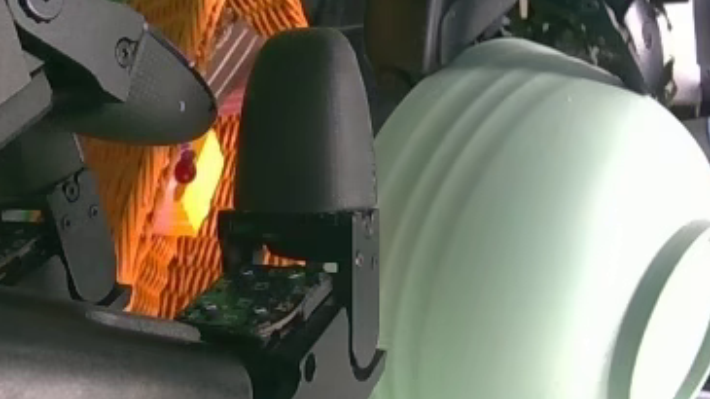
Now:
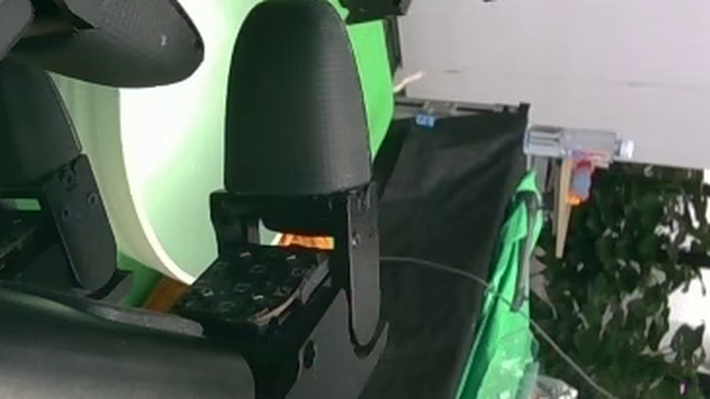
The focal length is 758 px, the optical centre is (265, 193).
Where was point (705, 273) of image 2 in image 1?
[669, 8]
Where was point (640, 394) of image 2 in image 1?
hidden
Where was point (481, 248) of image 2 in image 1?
out of view
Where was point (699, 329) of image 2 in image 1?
[668, 65]
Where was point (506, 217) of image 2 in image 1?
out of view
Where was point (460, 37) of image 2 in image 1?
out of view
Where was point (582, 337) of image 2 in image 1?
hidden
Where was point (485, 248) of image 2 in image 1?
out of view
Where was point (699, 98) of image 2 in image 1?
out of view
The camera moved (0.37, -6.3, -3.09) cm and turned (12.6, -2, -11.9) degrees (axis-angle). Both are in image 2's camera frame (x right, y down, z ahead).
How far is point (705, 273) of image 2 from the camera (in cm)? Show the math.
Same point in image 1: (669, 8)
Lens distortion: small
With the camera's turn undone = (669, 8) rotated by (-12.6, 2, 11.9) degrees = (709, 265)
Shift in y = 265 - 273 = -8 px, too small to triangulate
Estimated depth: about 453.9 cm
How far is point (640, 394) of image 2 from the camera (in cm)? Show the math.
Same point in image 1: hidden, so can't triangulate
Estimated depth: about 397.7 cm
